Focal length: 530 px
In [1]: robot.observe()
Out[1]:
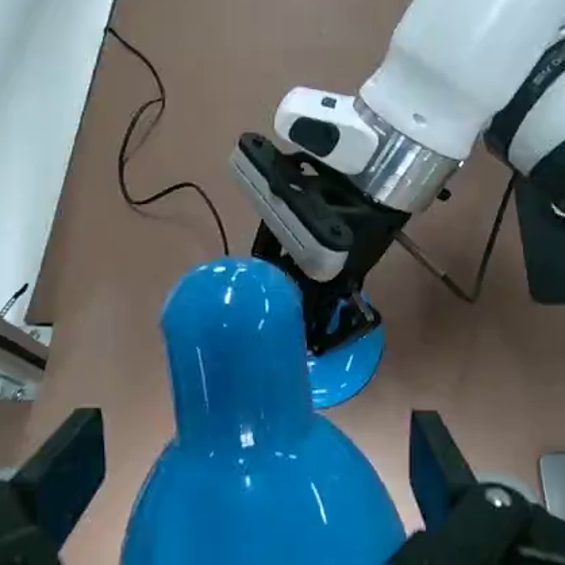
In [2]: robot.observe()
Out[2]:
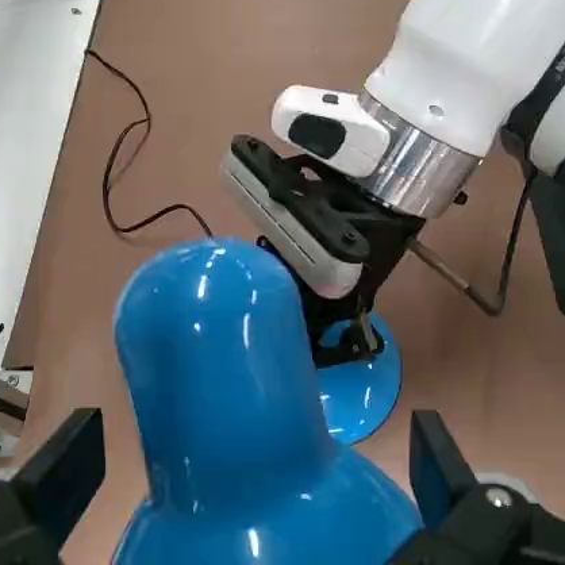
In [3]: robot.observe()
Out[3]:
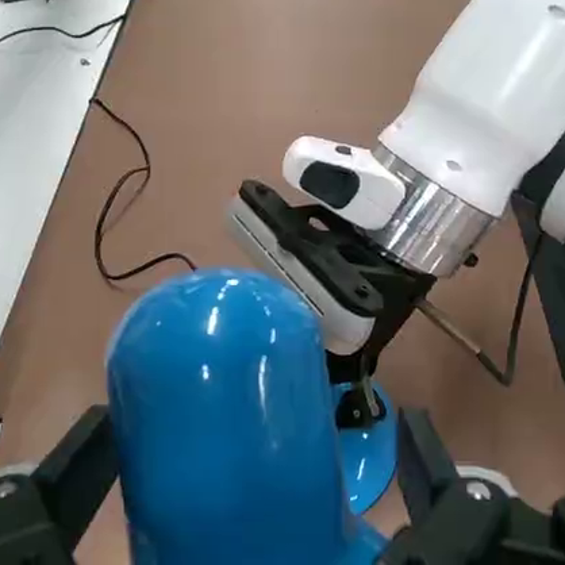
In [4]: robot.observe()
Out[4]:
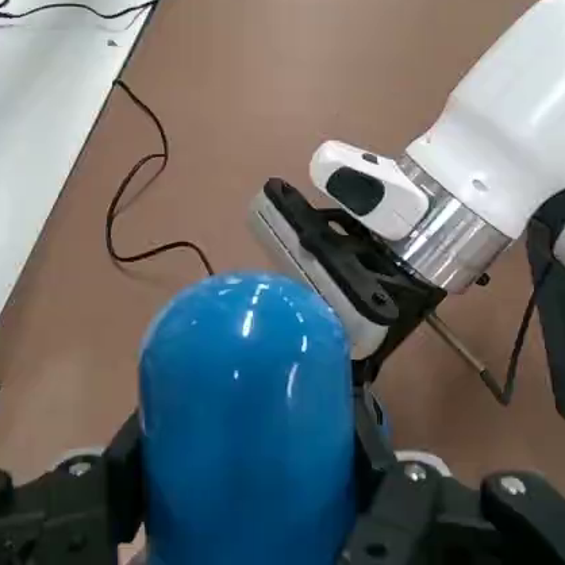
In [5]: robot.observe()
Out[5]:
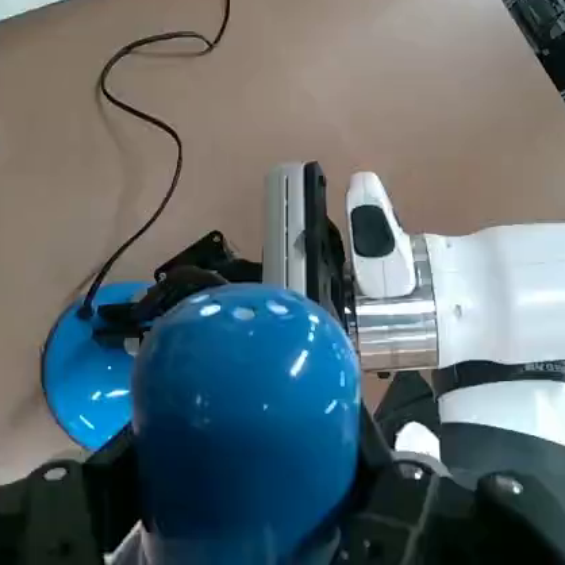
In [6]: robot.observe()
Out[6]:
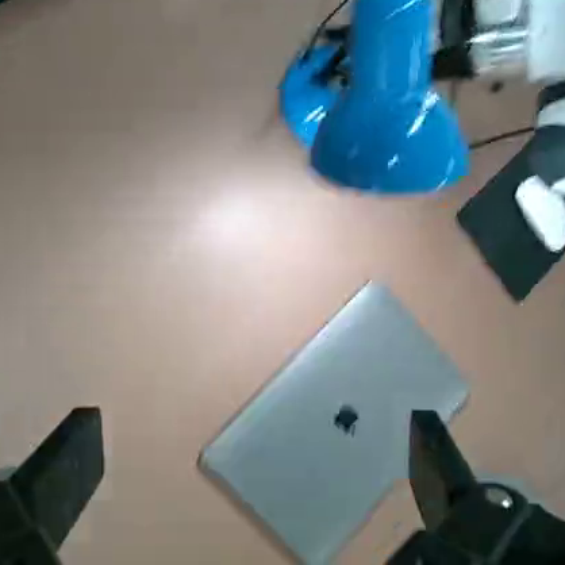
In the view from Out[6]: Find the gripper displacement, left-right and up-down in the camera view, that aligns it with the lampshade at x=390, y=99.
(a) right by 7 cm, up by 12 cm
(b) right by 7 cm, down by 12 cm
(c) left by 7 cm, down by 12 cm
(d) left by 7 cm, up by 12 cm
a

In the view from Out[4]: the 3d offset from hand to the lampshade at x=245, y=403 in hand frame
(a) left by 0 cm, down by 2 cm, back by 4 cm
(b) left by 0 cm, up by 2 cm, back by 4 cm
b

